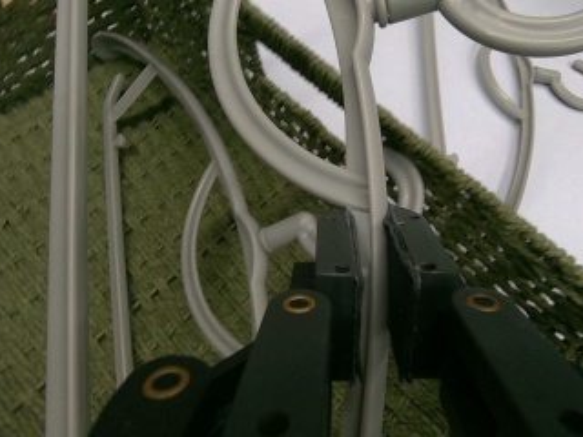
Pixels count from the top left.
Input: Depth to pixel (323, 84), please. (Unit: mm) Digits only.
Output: 195
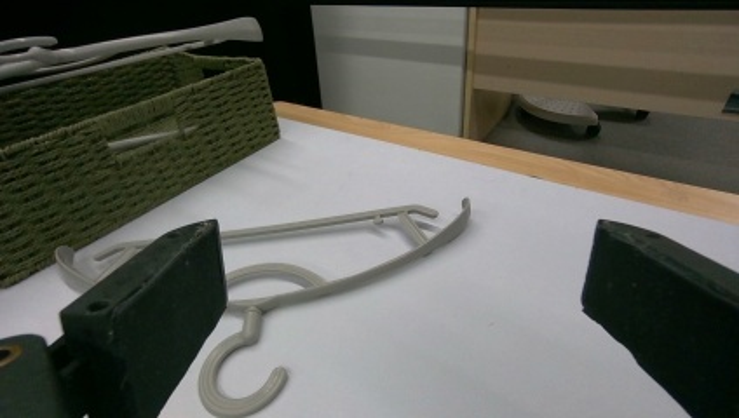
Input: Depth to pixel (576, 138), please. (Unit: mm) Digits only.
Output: 1717
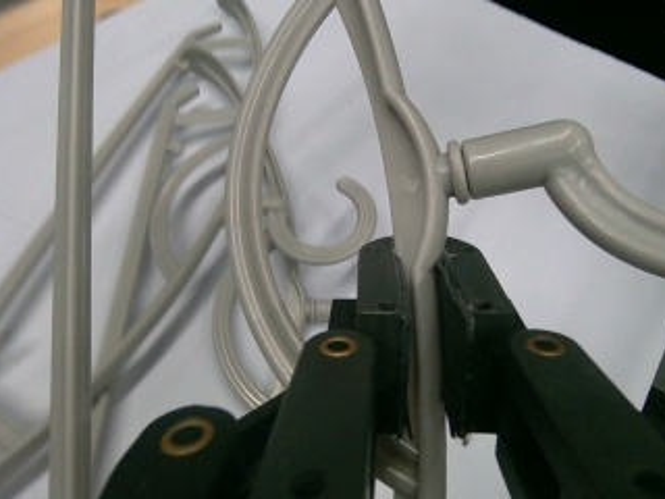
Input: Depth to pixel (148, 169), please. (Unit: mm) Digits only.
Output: 313
